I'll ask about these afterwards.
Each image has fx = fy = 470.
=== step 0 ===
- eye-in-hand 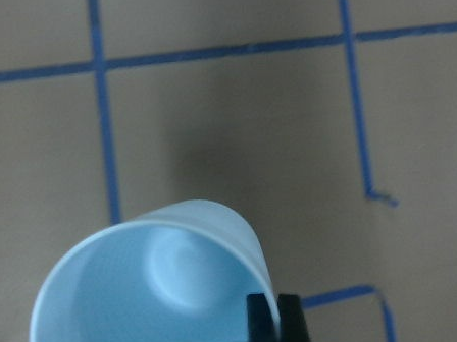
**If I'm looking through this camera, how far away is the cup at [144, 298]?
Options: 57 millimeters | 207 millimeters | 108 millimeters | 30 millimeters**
207 millimeters

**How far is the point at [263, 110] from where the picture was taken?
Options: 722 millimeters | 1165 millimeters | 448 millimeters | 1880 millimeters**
448 millimeters

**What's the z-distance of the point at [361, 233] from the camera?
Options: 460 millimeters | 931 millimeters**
460 millimeters

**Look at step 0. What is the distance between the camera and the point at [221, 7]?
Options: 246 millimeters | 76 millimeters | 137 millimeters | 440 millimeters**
440 millimeters

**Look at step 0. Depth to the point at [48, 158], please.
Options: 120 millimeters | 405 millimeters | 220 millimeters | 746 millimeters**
405 millimeters

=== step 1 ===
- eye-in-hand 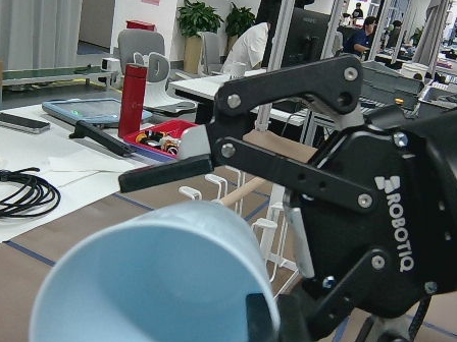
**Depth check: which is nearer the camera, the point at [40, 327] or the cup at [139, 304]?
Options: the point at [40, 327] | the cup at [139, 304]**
the point at [40, 327]

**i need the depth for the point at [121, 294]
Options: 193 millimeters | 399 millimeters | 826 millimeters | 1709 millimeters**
193 millimeters

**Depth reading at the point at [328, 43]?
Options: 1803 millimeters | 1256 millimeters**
1803 millimeters

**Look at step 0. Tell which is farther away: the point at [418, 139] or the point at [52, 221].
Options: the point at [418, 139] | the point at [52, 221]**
the point at [418, 139]

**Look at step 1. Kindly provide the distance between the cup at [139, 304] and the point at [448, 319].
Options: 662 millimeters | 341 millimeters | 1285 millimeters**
662 millimeters

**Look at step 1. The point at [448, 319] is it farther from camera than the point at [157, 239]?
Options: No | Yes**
Yes

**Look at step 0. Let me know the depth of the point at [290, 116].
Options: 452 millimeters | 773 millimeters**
452 millimeters

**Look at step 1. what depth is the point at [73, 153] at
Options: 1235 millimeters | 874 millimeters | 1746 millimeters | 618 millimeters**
1235 millimeters

